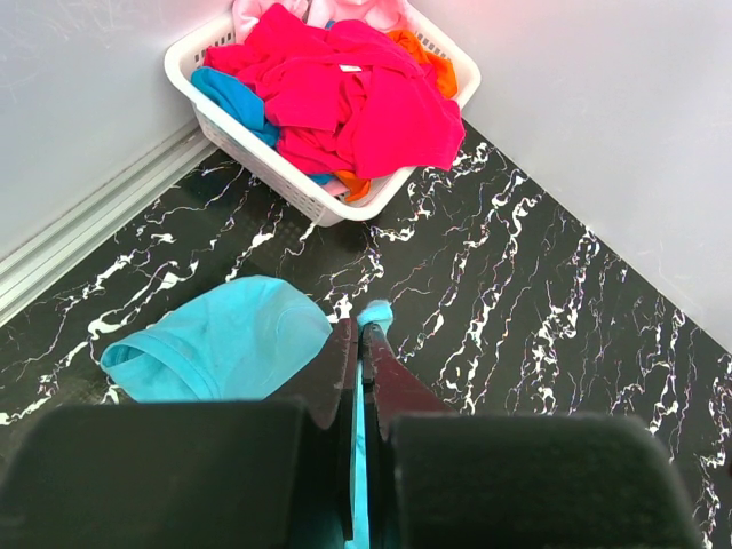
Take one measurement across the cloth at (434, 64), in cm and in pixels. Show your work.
Real span ≈ 11.2 cm
Edge pixels: (402, 30), (457, 89)
Apparent span = √((457 - 402)² + (89 - 30)²) = 81 px
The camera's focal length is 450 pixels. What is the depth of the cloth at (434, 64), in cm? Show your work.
Depth = focal length × real span / apparent span = 450 × 11.2 / 81 = 62.2 cm
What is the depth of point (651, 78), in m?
0.546
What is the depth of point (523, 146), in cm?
70.7
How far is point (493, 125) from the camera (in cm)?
70.4
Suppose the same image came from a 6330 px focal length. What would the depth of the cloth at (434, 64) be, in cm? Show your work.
Depth = focal length × real span / apparent span = 6330 × 11.2 / 81 = 875.3 cm
